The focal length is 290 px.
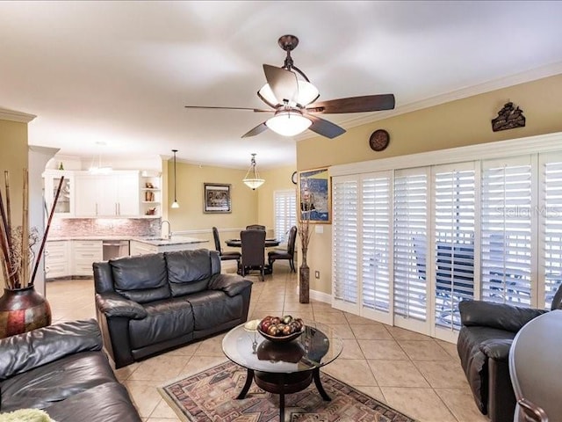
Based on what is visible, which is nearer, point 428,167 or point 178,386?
point 178,386

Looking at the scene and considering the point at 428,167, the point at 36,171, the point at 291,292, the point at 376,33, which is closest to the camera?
the point at 376,33

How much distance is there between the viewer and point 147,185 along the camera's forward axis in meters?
6.74

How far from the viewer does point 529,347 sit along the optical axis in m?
0.89

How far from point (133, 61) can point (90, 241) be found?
205 inches

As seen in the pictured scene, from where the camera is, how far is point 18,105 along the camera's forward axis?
337 centimetres

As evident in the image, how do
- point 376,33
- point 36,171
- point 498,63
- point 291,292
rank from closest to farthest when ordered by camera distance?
point 376,33
point 498,63
point 36,171
point 291,292

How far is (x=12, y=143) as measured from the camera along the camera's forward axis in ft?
12.0

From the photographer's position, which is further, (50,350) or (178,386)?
(178,386)

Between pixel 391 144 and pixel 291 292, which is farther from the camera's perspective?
pixel 291 292

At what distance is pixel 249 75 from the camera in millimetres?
2658

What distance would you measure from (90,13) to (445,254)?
3.71m

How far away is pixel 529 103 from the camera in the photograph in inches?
105

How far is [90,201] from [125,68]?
5005 mm

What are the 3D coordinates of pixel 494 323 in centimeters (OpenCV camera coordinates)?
(170, 89, 230)

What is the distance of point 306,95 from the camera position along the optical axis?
2.35 meters

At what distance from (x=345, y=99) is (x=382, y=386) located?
7.63 feet

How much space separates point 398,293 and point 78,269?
6.44m

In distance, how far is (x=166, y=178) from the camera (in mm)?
6648

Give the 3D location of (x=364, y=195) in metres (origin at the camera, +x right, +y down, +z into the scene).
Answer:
(1.13, -0.21, 3.89)

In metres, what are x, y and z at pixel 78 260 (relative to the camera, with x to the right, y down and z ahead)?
(-4.39, 1.08, 6.29)

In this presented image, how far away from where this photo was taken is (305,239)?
15.3 feet

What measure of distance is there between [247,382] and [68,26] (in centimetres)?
282
